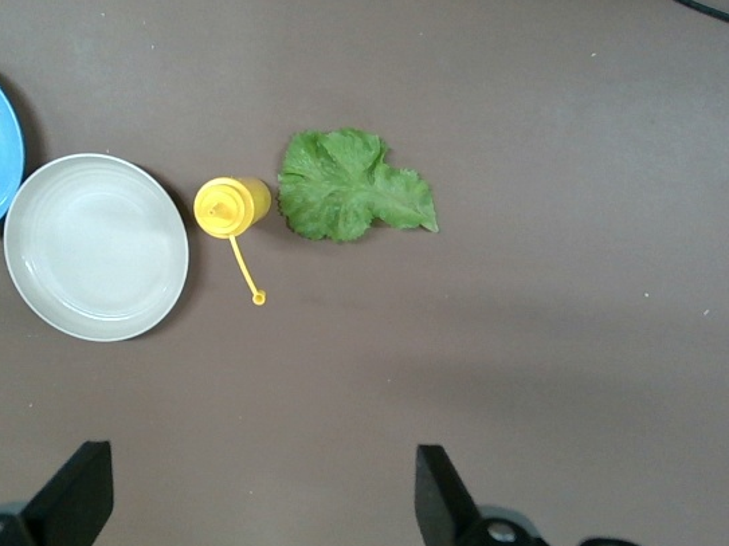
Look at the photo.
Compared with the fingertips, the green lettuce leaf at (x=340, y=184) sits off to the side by 52 mm to the right.
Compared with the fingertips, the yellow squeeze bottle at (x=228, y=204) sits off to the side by 42 mm to the left.
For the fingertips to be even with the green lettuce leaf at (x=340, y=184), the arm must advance 368 mm.
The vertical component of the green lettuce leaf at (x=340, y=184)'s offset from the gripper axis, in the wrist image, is 101 mm up.
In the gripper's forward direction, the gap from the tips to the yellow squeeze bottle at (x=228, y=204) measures 237 mm.
